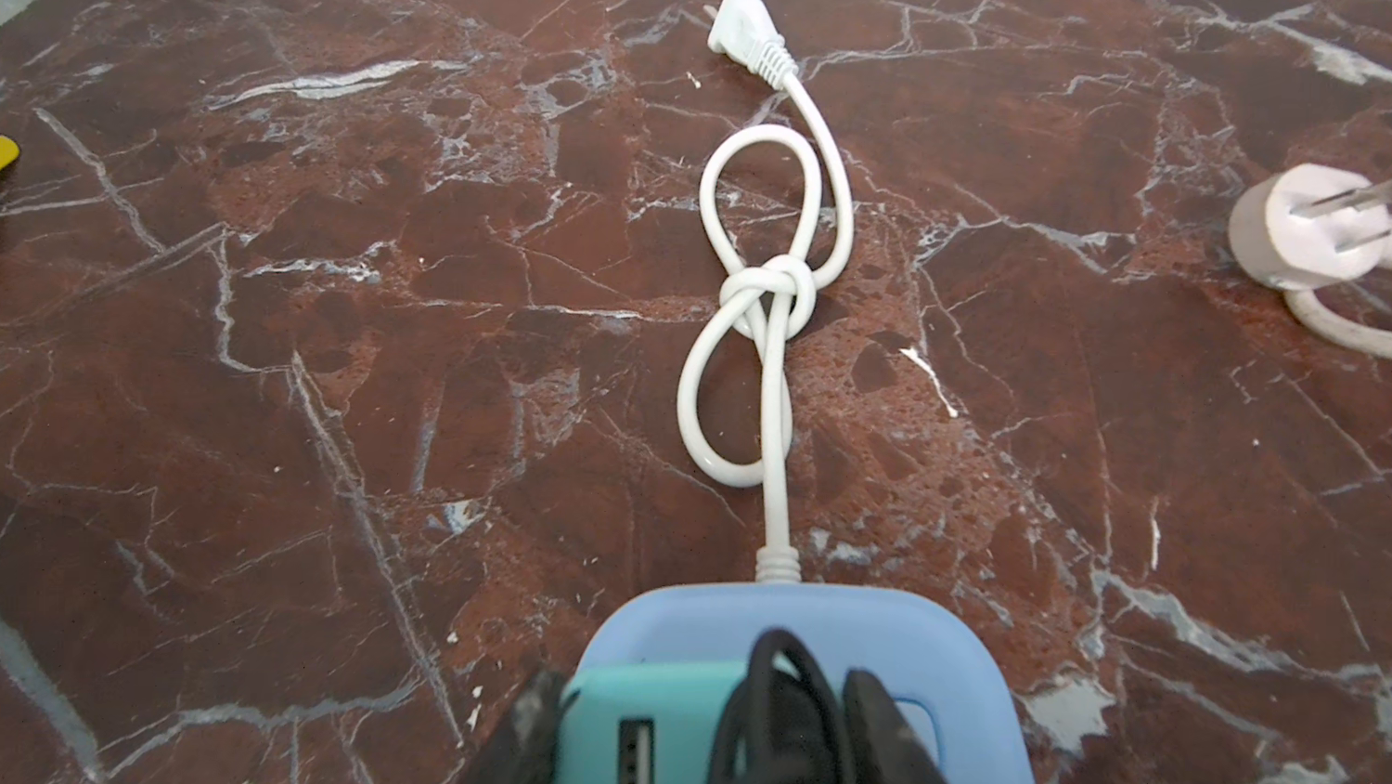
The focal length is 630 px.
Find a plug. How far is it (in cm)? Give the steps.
Location: (1314, 226)
Opposite edges: (1312, 289), (1329, 167)
Apparent size = √((1329 − 1312)² + (289 − 167)²) = 123 px
Actual size ≈ 3.6 cm
Distance = focal length × actual size ÷ apparent size = 630 × 3.6 ÷ 123 = 18.4 cm
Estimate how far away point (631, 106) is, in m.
0.284
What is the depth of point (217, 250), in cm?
25.4
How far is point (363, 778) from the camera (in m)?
0.159
